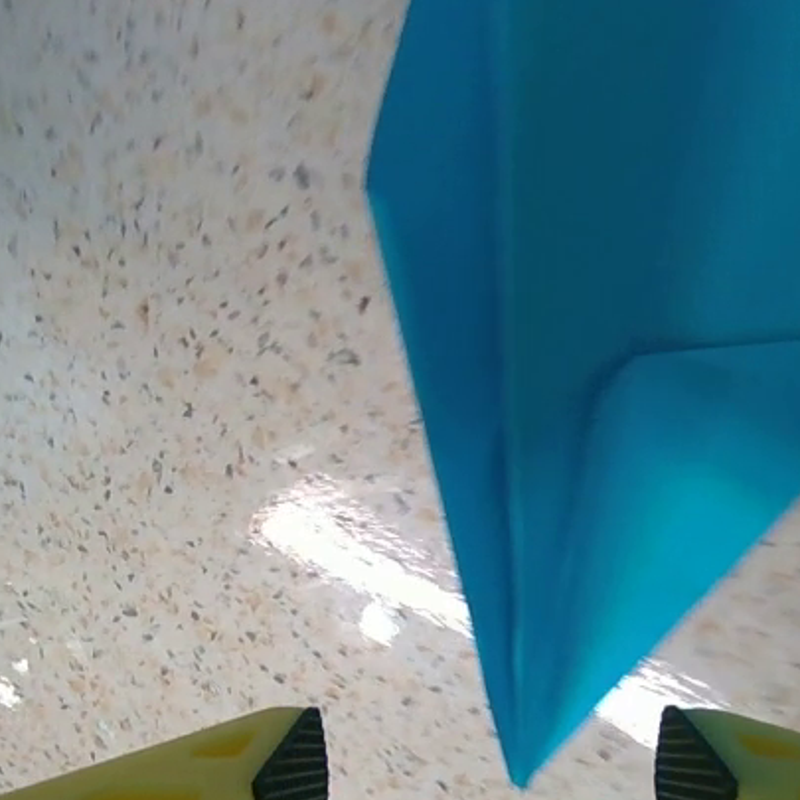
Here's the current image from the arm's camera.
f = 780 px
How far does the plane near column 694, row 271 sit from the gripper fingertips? approx. 3.6 in
